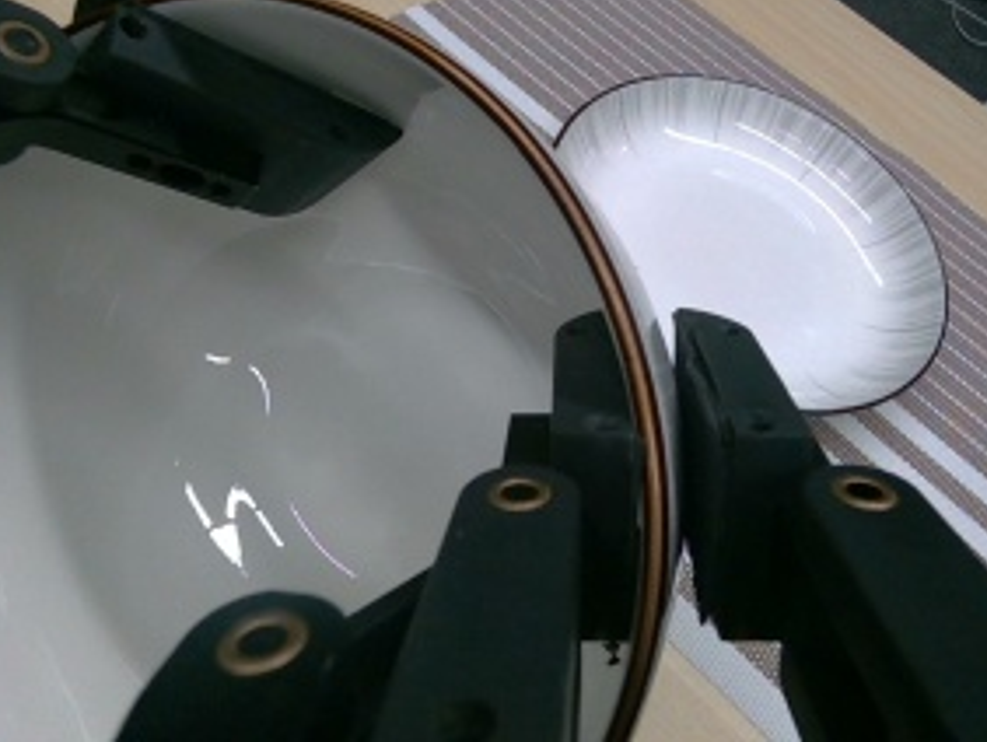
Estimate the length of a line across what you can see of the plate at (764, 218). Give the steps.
Real size ~ 18.0 cm
Edge pixels: (583, 113), (935, 342)
Size in the image = sqrt((935 - 583)**2 + (342 - 113)**2) = 420 px
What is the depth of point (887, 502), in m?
0.065
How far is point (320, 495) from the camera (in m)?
0.130
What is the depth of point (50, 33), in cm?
8.2
